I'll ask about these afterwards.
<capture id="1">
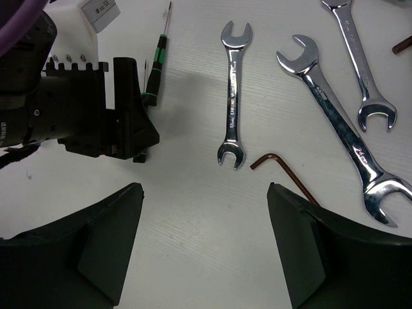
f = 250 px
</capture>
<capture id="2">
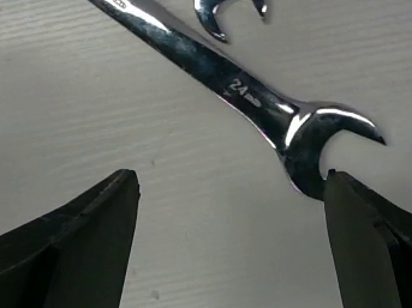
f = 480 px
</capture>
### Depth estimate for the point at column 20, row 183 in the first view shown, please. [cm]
44.6cm

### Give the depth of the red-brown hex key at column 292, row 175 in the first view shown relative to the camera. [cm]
28.2cm

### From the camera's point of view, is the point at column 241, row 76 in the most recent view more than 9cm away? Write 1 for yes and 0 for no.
1

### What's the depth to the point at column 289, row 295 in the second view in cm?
23.6cm

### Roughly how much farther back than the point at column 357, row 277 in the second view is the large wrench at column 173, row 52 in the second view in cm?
11.2cm

